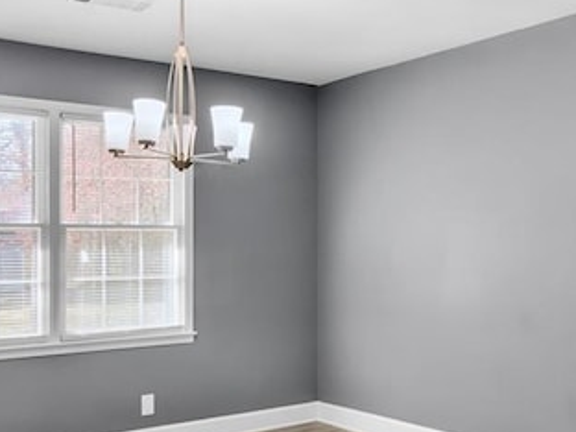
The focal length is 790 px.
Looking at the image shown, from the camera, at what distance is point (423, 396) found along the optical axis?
5100mm

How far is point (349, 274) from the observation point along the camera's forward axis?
227 inches

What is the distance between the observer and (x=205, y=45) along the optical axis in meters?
4.91

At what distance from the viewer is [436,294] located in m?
5.06

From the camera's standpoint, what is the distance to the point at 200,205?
5.48 meters

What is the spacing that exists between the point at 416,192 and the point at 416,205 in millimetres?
86

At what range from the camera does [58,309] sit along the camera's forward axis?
4.86 m

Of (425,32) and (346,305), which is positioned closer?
(425,32)

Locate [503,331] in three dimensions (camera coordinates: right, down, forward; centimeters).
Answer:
(128, 68, 459)

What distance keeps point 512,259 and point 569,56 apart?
1169 mm

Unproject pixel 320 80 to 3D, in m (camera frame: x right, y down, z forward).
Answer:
(0.24, -1.00, 5.91)

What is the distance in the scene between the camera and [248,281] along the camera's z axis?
569 cm

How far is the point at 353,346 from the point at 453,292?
1.06 m

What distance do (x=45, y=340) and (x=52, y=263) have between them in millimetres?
474

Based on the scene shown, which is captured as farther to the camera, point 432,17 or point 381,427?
point 381,427

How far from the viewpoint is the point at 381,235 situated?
5.52 meters

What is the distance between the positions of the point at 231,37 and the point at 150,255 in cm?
154

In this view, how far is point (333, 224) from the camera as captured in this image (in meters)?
5.94

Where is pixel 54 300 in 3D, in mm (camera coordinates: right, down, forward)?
(-1429, 519, 4856)

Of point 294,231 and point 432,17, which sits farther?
point 294,231

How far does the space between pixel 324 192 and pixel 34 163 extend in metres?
2.16
